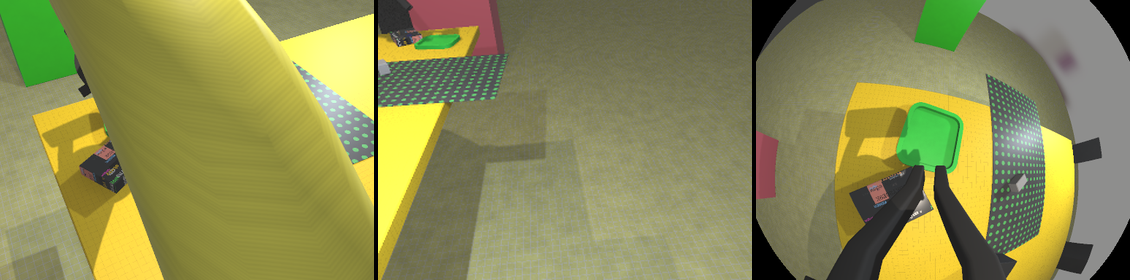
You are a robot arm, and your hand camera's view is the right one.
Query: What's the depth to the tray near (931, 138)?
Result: roughly 0.213 meters
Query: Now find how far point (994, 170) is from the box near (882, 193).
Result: roughly 0.213 meters
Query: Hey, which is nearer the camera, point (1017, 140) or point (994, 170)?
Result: point (994, 170)
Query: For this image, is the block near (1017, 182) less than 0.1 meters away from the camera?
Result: no
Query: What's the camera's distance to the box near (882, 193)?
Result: roughly 0.150 meters
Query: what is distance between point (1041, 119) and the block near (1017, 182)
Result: roughly 1.978 meters
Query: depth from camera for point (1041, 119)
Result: roughly 1.561 meters
